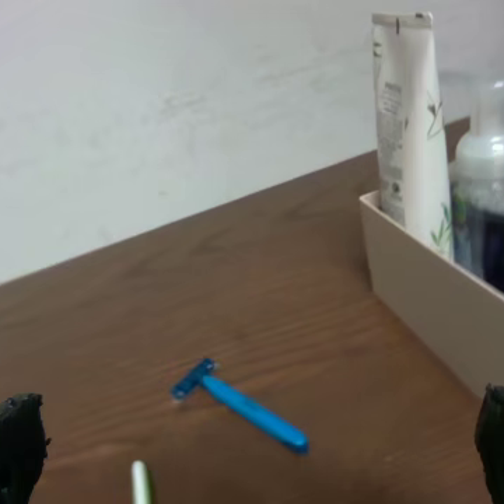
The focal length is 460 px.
Measured along the approach axis, the fingertips are short of the razor at pixel (x=247, y=406) by sixteen centimetres.
The container at pixel (x=500, y=336) lies ahead of the gripper tips, along the gripper axis, by twelve centimetres.
Compared with the fingertips, the container at pixel (x=500, y=336) sits off to the side by thirteen centimetres to the right.
